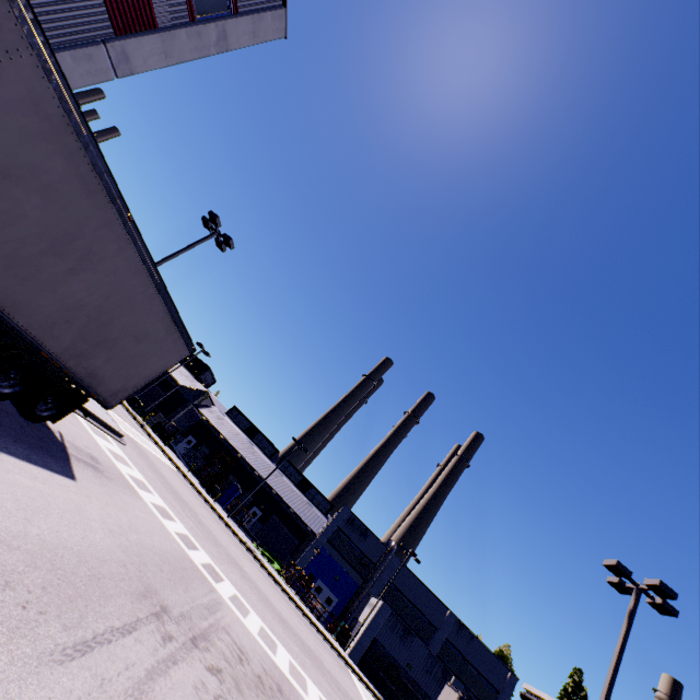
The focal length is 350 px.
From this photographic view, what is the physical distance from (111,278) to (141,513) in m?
6.92

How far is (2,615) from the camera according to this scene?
3.30 meters

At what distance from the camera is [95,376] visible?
864cm

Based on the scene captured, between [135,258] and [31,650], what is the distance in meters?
6.55

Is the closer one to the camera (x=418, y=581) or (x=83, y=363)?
(x=83, y=363)

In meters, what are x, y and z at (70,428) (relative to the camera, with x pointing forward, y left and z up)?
(10.70, 8.55, -2.39)

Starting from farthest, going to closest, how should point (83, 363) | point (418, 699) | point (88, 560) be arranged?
1. point (418, 699)
2. point (83, 363)
3. point (88, 560)

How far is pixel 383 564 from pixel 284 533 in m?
14.9

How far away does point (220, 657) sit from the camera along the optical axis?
22.8ft

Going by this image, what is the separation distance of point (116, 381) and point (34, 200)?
16.5ft

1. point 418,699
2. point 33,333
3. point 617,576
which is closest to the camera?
point 33,333

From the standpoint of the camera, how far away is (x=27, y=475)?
233 inches

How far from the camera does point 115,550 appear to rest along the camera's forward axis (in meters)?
6.60

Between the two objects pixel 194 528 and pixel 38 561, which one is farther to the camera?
pixel 194 528

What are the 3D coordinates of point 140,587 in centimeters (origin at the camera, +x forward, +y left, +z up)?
(629, 376, -427)

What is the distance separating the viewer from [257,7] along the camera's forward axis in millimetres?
13547

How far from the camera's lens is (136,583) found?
6.27m

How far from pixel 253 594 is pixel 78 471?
11.1m

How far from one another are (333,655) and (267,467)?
1095 inches

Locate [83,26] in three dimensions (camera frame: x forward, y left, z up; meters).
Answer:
(10.32, 7.85, 9.53)

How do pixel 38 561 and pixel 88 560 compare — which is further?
pixel 88 560

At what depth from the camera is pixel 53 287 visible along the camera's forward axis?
656cm

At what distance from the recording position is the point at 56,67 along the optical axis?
4828mm
